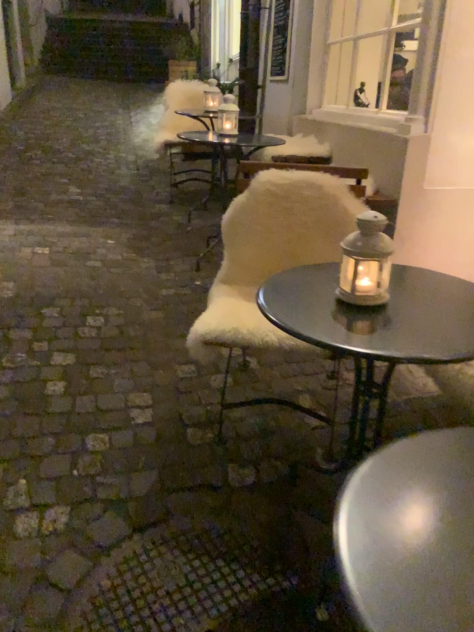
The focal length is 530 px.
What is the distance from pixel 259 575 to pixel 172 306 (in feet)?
5.05

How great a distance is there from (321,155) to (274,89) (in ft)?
5.71

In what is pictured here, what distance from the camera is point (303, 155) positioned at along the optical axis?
116 inches

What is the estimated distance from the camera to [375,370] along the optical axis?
5.83ft

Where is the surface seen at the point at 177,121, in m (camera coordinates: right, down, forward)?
(-0.48, -1.55, 4.34)

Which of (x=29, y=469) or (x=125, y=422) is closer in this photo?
(x=29, y=469)

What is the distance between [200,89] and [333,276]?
3176 mm

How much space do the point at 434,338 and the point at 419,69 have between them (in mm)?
1904

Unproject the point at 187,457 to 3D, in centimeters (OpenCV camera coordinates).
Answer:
(-17, 51, 182)

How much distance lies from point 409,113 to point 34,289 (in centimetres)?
210

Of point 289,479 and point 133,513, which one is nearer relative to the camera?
point 133,513

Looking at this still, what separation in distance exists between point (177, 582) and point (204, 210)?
3.08m

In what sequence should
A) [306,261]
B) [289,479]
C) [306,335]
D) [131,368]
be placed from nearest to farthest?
[306,335] → [289,479] → [306,261] → [131,368]

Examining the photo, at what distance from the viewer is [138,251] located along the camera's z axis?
3.33 metres

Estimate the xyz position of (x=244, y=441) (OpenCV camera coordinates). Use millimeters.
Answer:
(30, 474, 1880)

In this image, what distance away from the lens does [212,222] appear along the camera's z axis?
3850mm

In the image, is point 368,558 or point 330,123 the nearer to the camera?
point 368,558

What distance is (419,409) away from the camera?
6.53 feet

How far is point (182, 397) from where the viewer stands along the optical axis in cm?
209

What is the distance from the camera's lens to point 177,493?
1676 millimetres

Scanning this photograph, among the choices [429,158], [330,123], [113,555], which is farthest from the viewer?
[330,123]

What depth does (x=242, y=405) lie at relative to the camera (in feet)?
6.70

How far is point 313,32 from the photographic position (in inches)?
155
